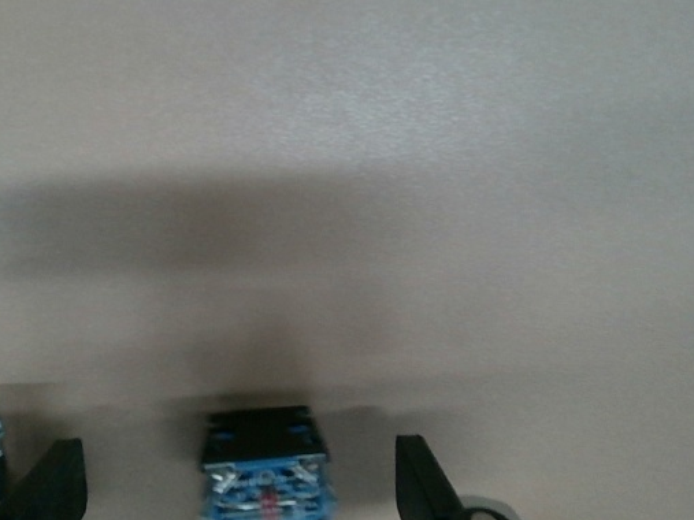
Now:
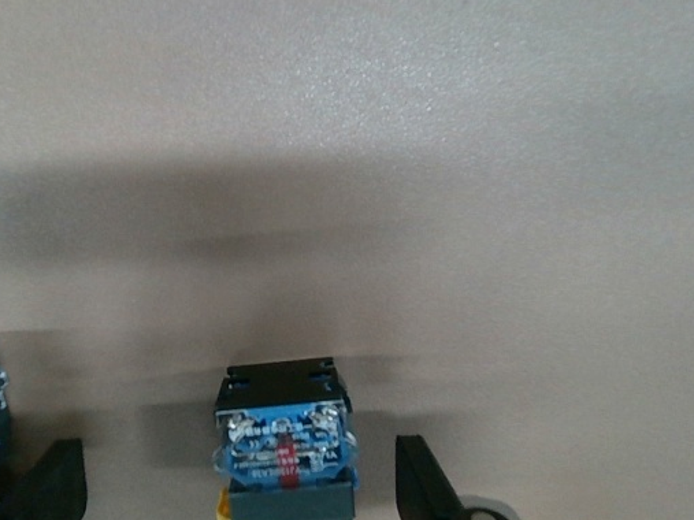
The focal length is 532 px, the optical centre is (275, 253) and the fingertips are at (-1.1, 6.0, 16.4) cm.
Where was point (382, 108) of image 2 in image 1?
[375, 124]
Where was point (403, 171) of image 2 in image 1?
[395, 188]
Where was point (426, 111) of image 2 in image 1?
[419, 127]
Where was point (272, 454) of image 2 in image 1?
[256, 504]
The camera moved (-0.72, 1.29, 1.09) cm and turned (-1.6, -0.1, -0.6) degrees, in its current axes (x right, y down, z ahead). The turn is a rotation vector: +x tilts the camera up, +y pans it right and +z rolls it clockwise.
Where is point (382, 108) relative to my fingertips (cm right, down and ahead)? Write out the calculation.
Match in image 1: (375, 124)
Lens distortion: small
Corrected for the turn = (375, 124) rotated by (1.6, 0.1, 0.6) degrees = (378, 109)
Parallax in x = 378 - 382 = -4 px, too small to triangulate
Estimated depth ≈ 14.6 cm
Right of the camera = (x - centre x) · depth / focal length = (382 - 275) · 14.6 / 532 = 2.9 cm
Down from the camera = (y - centre y) · depth / focal length = (108 - 253) · 14.6 / 532 = -4.0 cm
Offset = (right, down, depth) - fingertips = (2.9, -4.0, 14.6) - (-1.1, 6.0, 16.4) = (4.0, -10.0, -1.8) cm
Would the fingertips close on that exact spot? no
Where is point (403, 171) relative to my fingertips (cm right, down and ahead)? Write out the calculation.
Match in image 1: (395, 188)
Lens distortion: small
Corrected for the turn = (395, 188) rotated by (1.6, 0.1, 0.6) degrees = (397, 174)
Parallax in x = 397 - 403 = -6 px, too small to triangulate
Estimated depth ≈ 14.9 cm
Right of the camera = (x - centre x) · depth / focal length = (403 - 275) · 14.9 / 532 = 3.6 cm
Down from the camera = (y - centre y) · depth / focal length = (171 - 253) · 14.9 / 532 = -2.3 cm
Offset = (right, down, depth) - fingertips = (3.6, -2.3, 14.9) - (-1.1, 6.0, 16.4) = (4.7, -8.3, -1.5) cm
Would the fingertips close on that exact spot? no
